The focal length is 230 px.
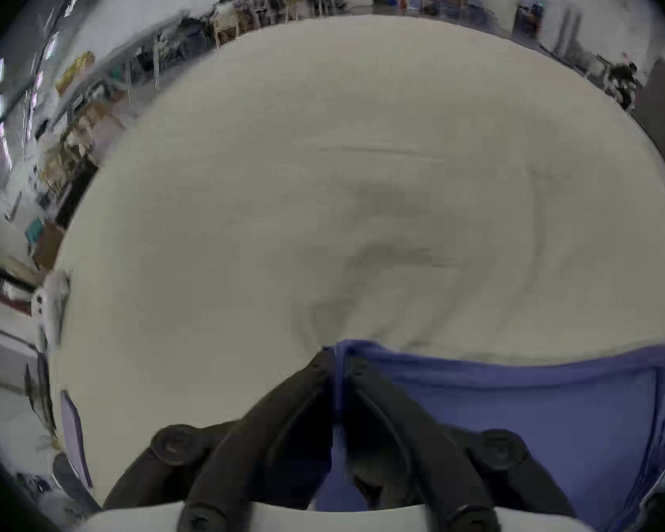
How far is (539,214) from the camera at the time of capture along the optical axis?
0.135 m

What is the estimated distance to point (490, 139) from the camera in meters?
0.169

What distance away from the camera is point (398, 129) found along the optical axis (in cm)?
18.7

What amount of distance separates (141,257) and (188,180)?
0.102 m

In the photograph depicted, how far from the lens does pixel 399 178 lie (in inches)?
6.51

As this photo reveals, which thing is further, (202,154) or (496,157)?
(202,154)

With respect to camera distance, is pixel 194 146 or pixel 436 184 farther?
pixel 194 146

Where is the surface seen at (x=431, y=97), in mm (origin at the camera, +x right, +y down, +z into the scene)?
(117, -202, 204)

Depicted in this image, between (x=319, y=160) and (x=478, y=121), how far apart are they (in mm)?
183

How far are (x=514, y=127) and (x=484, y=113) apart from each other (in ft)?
0.132

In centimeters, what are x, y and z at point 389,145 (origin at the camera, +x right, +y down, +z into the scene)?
(5.1, -10.8, 18.0)

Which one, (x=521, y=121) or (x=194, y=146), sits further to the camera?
(x=194, y=146)

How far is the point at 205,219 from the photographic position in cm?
18.7

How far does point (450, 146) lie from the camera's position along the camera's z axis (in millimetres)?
171

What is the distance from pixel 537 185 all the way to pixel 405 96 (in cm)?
17.6

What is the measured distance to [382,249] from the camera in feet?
0.498

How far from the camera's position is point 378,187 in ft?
0.543

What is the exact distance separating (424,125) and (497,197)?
104 millimetres

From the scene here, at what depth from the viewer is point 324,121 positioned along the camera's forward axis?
208 millimetres

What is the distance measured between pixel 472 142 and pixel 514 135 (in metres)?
0.070

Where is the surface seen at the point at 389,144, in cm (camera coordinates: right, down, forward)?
(5.1, -11.0, 18.1)
